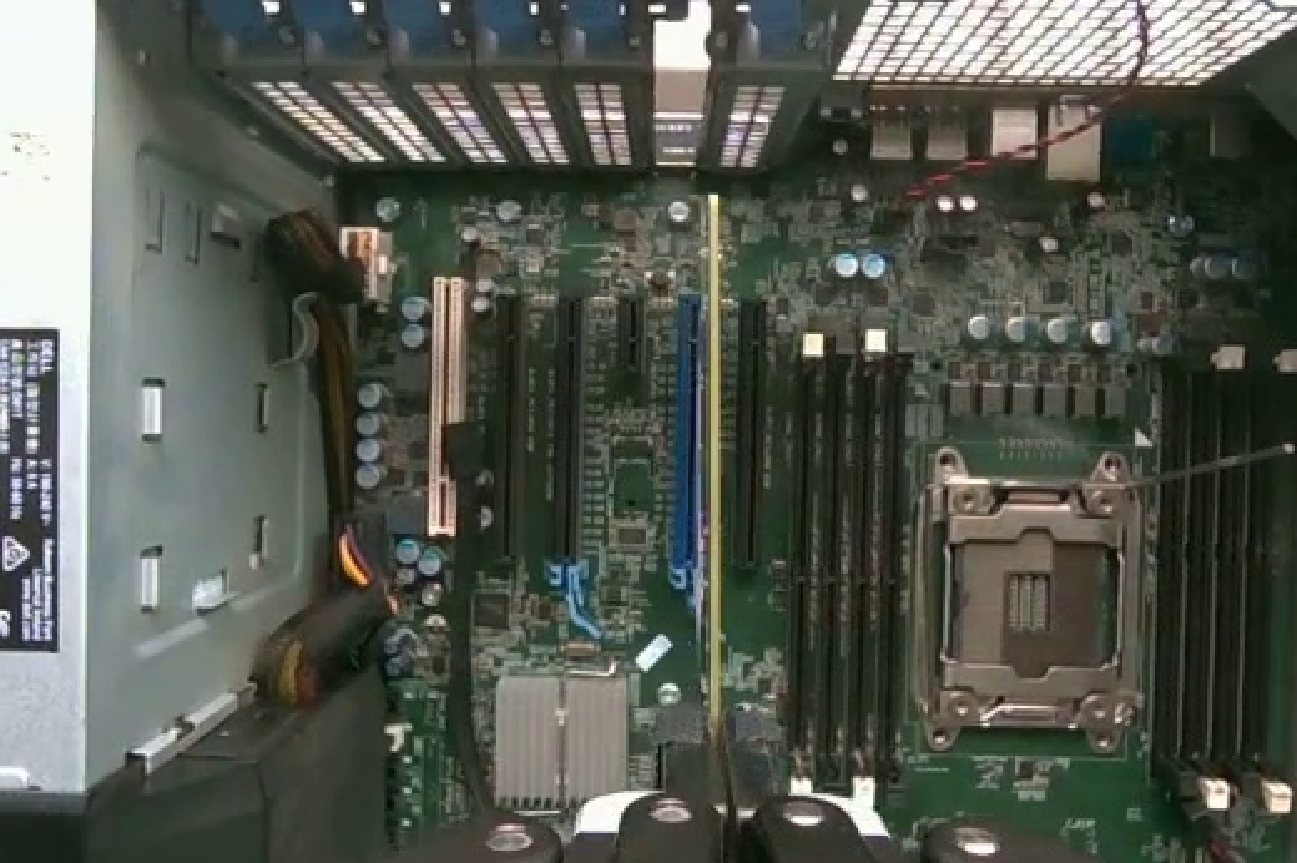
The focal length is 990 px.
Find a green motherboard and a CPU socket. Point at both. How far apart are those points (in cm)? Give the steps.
Green motherboard: pixel (1061, 345), depth ≈ 33.1 cm
CPU socket: pixel (1028, 607), depth ≈ 33.1 cm
Offset across the image ≈ 8.9 cm
Depth offset = 33.1 − 33.1 = 0.0 cm
Distance = √(offset across the image² + depth offset²) = √(8.9² + 0.0²) = 8.9 cm
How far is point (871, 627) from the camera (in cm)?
33.2
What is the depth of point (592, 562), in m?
0.34
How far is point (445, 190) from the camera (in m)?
0.34
